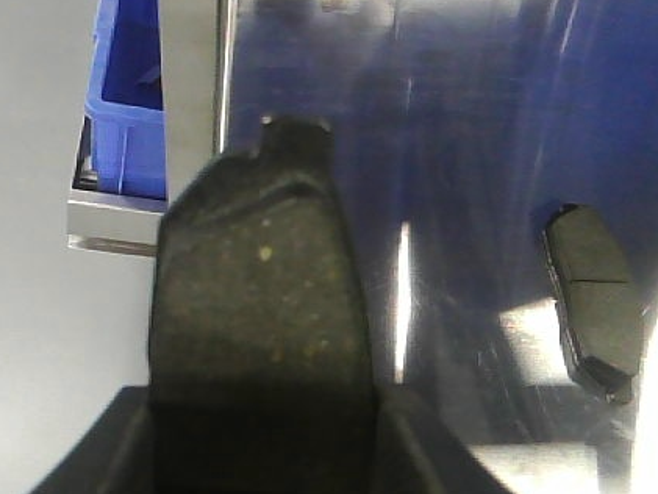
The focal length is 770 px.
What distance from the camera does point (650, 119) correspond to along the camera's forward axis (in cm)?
49.9

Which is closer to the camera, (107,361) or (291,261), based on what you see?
(291,261)

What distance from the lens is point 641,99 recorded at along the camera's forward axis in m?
0.509

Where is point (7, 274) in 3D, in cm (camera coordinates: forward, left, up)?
(122.6, 52.3, -4.4)

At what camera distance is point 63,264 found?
1.244m

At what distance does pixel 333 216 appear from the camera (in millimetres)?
115

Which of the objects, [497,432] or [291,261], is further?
[497,432]

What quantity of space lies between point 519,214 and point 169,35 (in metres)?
0.316

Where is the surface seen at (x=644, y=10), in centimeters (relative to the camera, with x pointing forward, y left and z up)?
(56.7, -22.1, 16.7)

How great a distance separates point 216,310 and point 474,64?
0.423 m

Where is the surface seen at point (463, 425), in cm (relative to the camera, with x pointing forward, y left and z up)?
(35.8, -6.0, -8.1)

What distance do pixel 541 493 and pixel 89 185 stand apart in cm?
72.0

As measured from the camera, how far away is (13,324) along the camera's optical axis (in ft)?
3.892

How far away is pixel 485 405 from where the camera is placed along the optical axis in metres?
0.366

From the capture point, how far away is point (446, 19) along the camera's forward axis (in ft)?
1.716

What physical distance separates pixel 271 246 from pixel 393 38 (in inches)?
16.32

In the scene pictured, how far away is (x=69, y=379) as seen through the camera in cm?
115.2

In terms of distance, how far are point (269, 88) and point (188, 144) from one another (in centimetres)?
24.9

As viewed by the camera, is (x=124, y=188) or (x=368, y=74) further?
(x=124, y=188)

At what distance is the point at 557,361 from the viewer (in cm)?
38.5

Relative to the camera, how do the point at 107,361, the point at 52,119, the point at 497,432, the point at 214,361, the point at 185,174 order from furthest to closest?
the point at 52,119, the point at 107,361, the point at 185,174, the point at 497,432, the point at 214,361

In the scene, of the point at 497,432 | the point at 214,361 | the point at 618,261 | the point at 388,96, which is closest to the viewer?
the point at 214,361

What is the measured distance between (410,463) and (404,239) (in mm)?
317
